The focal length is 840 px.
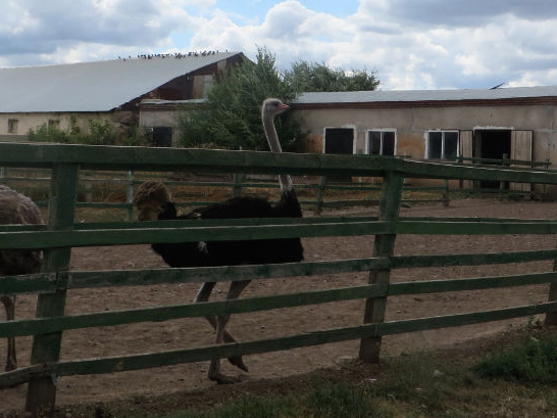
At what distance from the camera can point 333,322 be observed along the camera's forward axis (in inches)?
292

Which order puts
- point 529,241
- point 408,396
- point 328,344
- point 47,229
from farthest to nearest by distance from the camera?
point 529,241, point 328,344, point 408,396, point 47,229

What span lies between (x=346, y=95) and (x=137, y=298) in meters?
20.7

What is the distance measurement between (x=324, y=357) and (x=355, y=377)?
997 mm

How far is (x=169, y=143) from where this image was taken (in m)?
28.9

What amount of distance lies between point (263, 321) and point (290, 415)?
10.5ft

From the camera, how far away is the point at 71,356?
579 centimetres

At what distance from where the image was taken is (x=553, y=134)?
22.9 m

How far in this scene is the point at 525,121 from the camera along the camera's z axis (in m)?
23.4

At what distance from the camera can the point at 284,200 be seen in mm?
5653

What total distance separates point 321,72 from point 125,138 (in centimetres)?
1279

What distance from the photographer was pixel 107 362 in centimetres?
405

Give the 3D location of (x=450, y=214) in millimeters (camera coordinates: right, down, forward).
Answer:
(3701, 85, 18333)

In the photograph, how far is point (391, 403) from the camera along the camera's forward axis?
4.59m

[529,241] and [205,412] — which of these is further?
[529,241]

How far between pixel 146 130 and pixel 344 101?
834 cm

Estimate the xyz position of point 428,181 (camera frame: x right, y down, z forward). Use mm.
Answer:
(4270, -810, 24043)

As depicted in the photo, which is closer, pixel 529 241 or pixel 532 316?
pixel 532 316

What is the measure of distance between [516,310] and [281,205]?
2.00 metres

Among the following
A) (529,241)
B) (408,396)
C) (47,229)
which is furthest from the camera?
(529,241)

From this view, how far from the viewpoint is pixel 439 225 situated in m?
5.61

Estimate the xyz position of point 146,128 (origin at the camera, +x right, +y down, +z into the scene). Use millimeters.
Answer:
(-4951, -3025, 31114)

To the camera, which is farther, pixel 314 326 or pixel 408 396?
pixel 314 326
